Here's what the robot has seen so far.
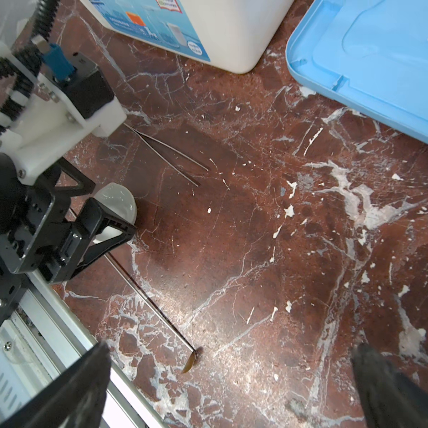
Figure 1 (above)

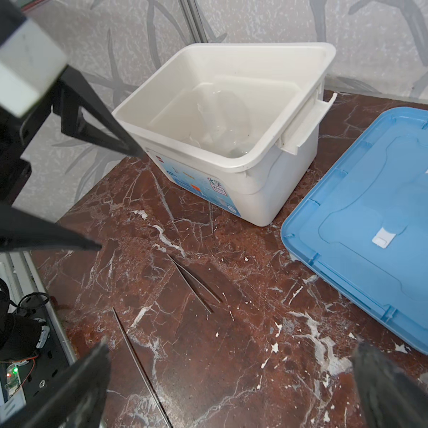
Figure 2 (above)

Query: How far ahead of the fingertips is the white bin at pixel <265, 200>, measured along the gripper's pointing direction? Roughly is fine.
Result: about 264 mm
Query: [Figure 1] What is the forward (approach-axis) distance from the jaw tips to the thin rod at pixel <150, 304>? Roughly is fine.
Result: about 125 mm
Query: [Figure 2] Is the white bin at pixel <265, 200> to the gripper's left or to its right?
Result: right
